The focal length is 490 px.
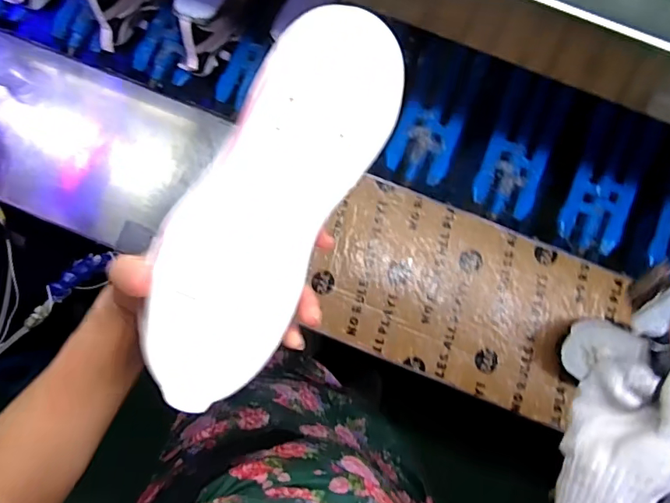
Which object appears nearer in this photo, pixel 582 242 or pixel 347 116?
pixel 347 116

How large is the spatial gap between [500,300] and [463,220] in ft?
0.40

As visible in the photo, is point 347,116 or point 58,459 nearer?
point 347,116

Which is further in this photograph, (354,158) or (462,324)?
(462,324)

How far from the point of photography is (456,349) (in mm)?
666

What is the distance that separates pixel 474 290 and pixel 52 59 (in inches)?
26.81

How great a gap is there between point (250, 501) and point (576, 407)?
284 millimetres

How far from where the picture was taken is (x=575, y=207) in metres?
0.72

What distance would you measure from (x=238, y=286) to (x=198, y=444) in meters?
0.28

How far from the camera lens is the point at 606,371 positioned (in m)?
0.41

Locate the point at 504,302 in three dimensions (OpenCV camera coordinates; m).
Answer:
(0.233, 0.071, 0.673)

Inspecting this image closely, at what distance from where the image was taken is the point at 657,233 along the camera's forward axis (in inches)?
28.56

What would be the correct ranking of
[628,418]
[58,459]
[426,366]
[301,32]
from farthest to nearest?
[426,366]
[628,418]
[58,459]
[301,32]

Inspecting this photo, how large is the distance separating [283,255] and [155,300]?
0.08 m

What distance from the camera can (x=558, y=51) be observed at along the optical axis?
2.242 feet

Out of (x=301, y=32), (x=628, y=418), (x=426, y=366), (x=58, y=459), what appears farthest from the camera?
(x=426, y=366)

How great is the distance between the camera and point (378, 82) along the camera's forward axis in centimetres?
29.7

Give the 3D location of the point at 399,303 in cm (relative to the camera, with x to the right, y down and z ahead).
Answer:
(8.8, 7.1, 67.0)

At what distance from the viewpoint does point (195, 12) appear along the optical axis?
0.64 m

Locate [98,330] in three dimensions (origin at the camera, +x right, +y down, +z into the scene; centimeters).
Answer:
(-16.6, 5.6, 34.0)

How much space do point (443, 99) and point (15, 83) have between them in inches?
24.27

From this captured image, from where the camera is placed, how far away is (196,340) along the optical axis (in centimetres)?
29.7

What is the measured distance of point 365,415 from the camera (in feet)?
2.30
